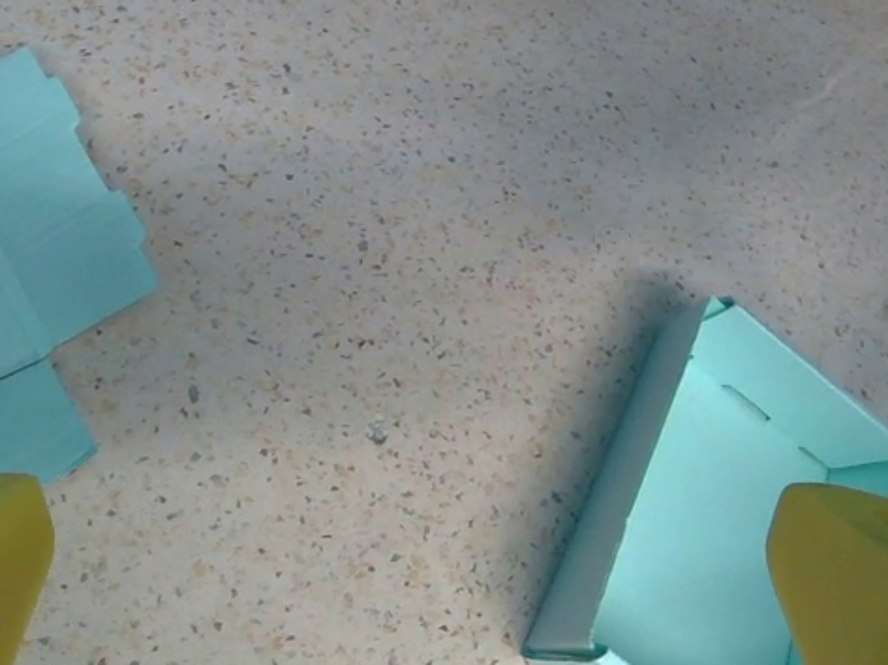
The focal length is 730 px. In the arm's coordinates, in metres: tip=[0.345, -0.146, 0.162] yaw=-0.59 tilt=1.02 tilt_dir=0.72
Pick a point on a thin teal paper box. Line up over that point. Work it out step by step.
Thin teal paper box: at (658, 607)
Spot straight below the gripper: (209, 586)
Error right in the image ≈ 0.161 m
Error up in the image ≈ -0.002 m
Image right, in the arm's axes = (cos(yaw), sin(yaw)) = (cos(-0.59), sin(-0.59)) = (0.831, -0.556)
Image up, in the arm's axes = (-sin(yaw), cos(yaw)) = (0.556, 0.831)
Move = error right * image right + error up * image up = 0.161 * (0.831, -0.556) + (-0.002) * (0.556, 0.831) = (0.133, -0.091) m
Goal = tip + move = (0.345, -0.146) + (0.133, -0.091) = (0.478, -0.237) m
Length of the move = sqrt(0.133^2 + (-0.091)^2) = 0.161 m
Already lined up (within 0.02 m)? 0.161 >= 0.02, so no
